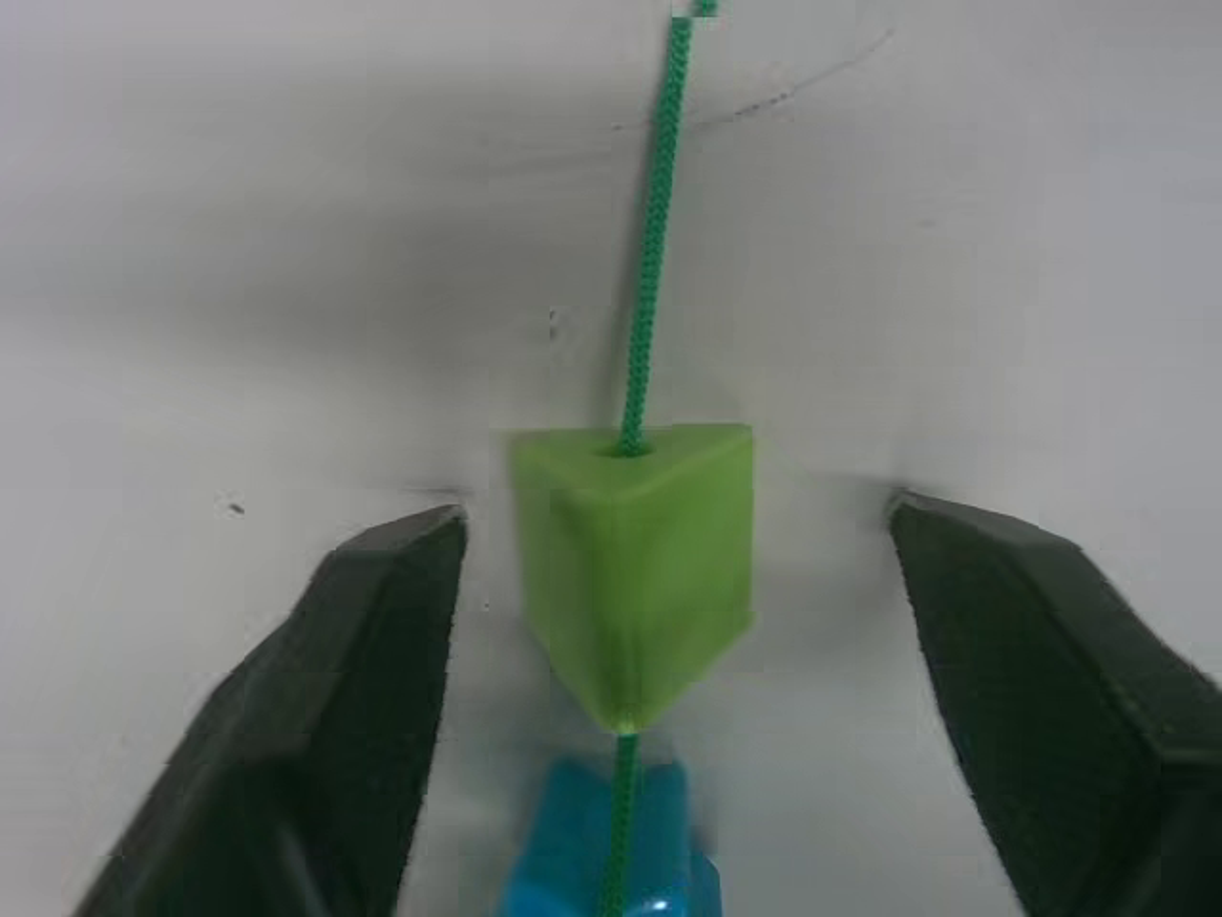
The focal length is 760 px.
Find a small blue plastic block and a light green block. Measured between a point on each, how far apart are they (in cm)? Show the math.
Small blue plastic block: pixel (558, 877), depth ≈ 9.9 cm
Light green block: pixel (634, 543), depth ≈ 8.1 cm
Offset across the image ≈ 4.7 cm
Depth offset = 9.9 − 8.1 = 1.8 cm
Straight-line distance = √(offset across the image² + depth offset²) = √(4.7² + 1.8²) = 5.0 cm
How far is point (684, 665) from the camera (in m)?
0.09
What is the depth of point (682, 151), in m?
0.09
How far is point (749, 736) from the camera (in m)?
0.11
